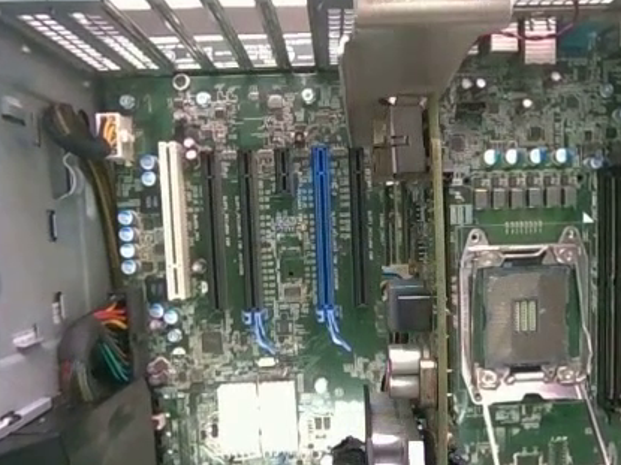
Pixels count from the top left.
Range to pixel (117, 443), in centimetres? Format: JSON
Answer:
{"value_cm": 27.3}
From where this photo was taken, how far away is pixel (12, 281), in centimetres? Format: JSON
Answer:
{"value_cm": 25.1}
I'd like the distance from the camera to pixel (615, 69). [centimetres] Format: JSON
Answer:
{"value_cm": 33.0}
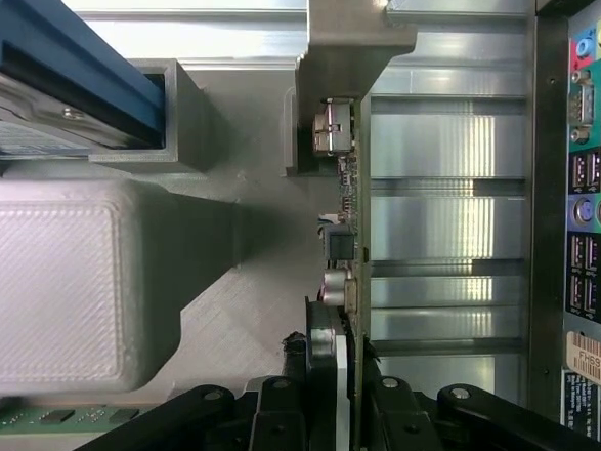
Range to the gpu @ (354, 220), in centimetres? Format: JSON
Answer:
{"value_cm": 12.1}
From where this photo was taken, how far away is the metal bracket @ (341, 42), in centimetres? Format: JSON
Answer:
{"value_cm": 7.2}
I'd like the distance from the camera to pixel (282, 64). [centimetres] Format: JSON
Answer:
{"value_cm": 19.4}
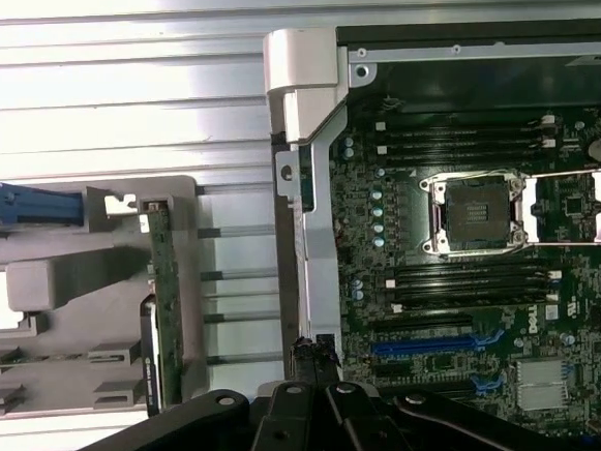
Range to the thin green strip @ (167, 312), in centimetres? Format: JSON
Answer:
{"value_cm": 31.2}
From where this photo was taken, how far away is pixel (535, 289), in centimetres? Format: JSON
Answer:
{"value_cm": 36.3}
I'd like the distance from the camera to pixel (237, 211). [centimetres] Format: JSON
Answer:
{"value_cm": 37.6}
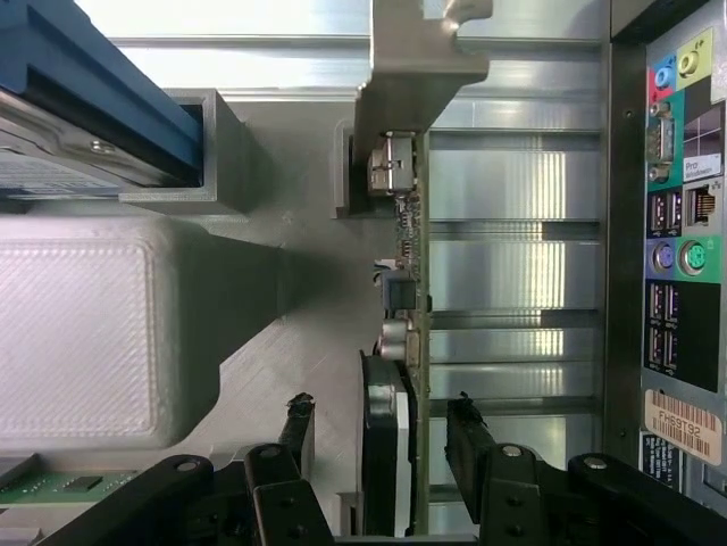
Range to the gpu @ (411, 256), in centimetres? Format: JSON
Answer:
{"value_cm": 12.5}
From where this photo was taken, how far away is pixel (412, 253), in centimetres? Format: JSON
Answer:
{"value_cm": 12.3}
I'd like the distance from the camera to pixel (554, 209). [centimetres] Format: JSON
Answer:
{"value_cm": 19.8}
